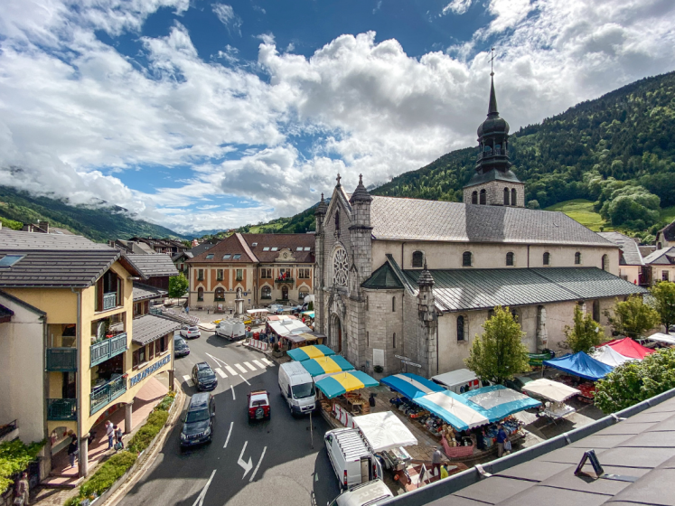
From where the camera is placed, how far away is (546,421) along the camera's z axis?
18994 millimetres

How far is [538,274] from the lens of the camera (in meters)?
33.1

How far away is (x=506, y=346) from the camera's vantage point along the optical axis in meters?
18.9

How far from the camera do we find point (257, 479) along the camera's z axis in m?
14.8

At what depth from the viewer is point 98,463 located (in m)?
15.6

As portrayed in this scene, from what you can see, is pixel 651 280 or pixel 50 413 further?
pixel 651 280

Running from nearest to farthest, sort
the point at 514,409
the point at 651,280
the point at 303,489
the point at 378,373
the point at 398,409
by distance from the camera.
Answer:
the point at 303,489 < the point at 514,409 < the point at 398,409 < the point at 378,373 < the point at 651,280

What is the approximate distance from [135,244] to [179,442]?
61.7 m

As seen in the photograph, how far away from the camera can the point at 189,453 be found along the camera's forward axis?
16748mm

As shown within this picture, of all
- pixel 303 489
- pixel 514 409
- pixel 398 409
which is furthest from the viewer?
pixel 398 409

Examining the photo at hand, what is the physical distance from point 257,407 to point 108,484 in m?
7.86

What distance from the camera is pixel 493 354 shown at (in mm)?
18988

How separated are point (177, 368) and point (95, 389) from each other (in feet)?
48.4

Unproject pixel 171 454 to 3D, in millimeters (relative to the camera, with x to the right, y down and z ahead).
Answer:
(-8767, 10604, 16679)

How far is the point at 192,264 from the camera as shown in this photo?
5559 centimetres

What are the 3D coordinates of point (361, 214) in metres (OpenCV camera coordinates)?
(1.99, -3.13, 26.08)

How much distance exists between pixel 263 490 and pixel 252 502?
0.76 m

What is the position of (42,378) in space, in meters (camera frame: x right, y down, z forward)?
(-13.26, 5.62, 14.16)

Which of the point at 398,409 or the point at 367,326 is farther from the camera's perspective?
the point at 367,326

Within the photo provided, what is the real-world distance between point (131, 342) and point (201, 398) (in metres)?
5.47

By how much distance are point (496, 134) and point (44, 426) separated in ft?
160

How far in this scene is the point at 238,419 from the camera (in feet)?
66.2

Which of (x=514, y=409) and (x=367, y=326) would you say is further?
(x=367, y=326)
